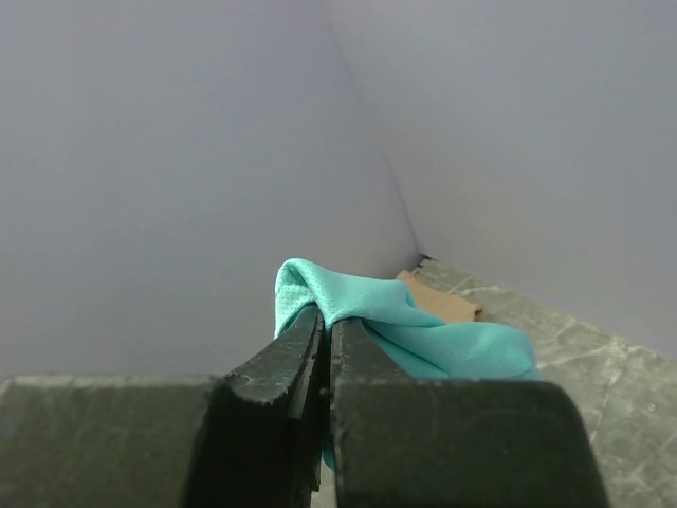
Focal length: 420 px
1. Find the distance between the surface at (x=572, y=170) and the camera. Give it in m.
Around 0.545 meters.
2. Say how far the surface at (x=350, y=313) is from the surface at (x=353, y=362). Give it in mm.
It comes to 33 millimeters.
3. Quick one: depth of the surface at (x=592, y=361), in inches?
Maybe 26.0 inches.
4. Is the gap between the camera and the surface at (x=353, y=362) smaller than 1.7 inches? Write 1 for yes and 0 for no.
0
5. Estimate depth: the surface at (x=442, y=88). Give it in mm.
I'd say 625 millimeters.
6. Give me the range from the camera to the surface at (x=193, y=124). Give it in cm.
It's 63.5 centimeters away.
